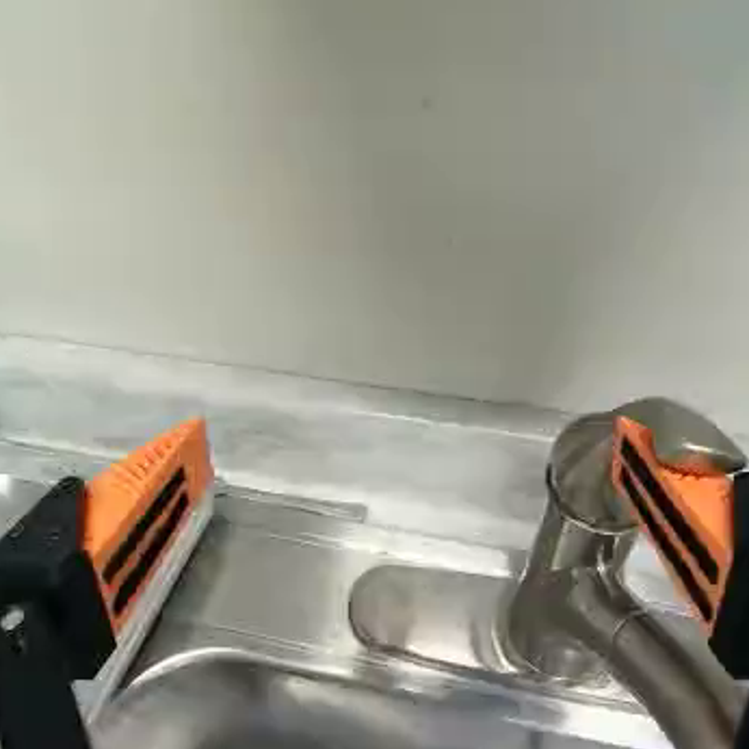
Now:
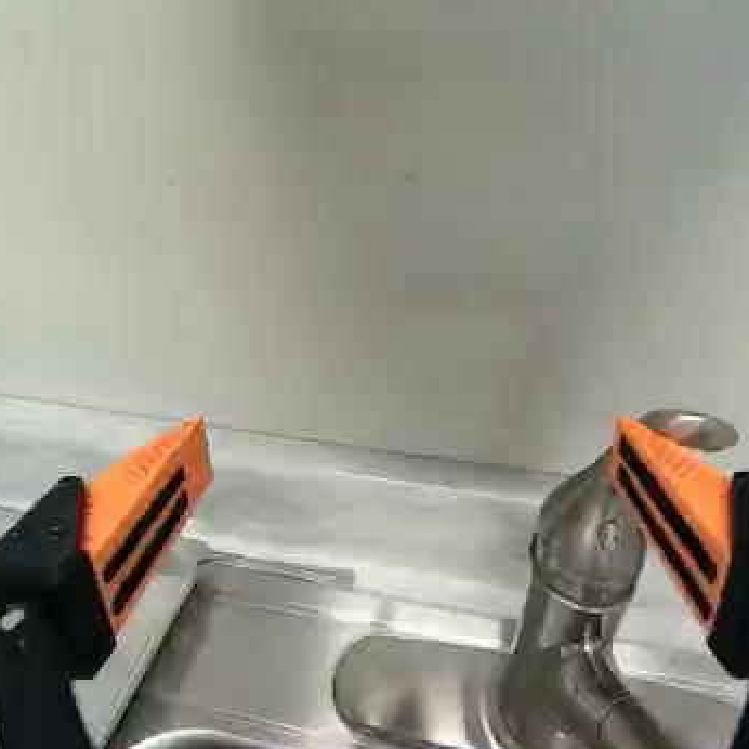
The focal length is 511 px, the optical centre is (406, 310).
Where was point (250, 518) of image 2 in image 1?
[265, 454]
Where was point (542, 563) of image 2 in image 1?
[556, 492]
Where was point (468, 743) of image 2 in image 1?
[478, 661]
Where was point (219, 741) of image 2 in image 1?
[237, 658]
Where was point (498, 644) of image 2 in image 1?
[509, 572]
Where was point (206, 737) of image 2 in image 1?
[225, 654]
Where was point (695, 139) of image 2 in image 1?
[732, 56]
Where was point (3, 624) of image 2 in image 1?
on the gripper
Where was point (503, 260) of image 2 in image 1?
[523, 190]
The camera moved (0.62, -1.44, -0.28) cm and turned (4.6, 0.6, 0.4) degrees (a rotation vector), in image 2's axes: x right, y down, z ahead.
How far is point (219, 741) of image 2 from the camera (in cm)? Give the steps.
Same point in image 1: (237, 658)
Lens distortion: too large to triangulate
Depth: about 29.5 cm
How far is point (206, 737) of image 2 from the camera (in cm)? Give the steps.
Same point in image 1: (225, 654)
Lens distortion: too large to triangulate
Depth: about 29.6 cm
